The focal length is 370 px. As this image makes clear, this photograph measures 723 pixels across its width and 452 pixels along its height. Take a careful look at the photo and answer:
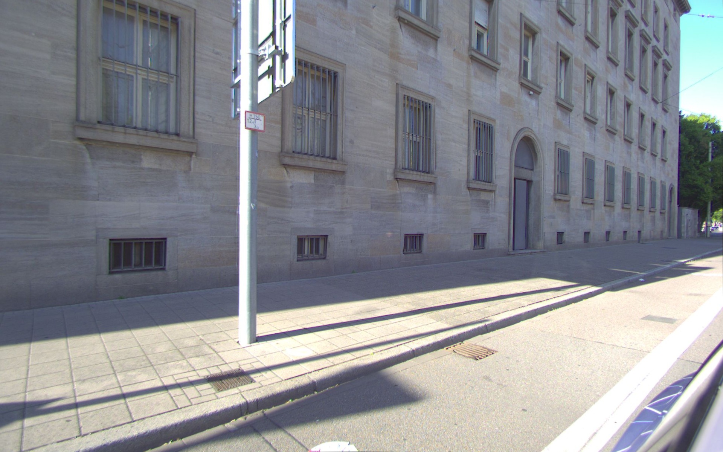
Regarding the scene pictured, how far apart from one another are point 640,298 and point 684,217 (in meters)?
41.5

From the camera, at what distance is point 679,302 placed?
7.12 metres

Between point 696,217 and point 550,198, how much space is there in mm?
37612

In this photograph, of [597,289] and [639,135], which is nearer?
[597,289]

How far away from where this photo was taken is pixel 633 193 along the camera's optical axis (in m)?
23.4

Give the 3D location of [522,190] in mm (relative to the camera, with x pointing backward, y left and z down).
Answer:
(-14862, -6583, -1190)

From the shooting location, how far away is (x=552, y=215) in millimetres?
16092

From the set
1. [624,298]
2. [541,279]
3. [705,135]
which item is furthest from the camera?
[705,135]

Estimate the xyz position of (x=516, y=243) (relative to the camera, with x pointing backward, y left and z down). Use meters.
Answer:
(-14.61, -6.25, 0.83)

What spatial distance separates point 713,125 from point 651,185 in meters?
29.9

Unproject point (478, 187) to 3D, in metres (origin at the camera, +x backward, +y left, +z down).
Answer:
(-12.21, -3.99, -1.08)

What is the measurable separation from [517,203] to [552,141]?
11.7 ft

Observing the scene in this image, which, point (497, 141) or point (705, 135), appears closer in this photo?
point (497, 141)

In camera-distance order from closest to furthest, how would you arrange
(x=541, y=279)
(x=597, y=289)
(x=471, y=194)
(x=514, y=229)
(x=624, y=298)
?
(x=624, y=298)
(x=597, y=289)
(x=541, y=279)
(x=471, y=194)
(x=514, y=229)

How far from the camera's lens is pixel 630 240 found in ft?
76.5

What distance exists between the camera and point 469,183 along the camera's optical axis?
11943 mm

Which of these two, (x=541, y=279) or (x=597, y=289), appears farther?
(x=541, y=279)

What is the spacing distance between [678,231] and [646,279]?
1195 inches

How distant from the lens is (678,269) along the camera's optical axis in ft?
40.3

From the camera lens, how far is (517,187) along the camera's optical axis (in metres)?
14.6

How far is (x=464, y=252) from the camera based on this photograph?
38.9 feet

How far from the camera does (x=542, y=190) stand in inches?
606

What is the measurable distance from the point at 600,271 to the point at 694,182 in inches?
1652
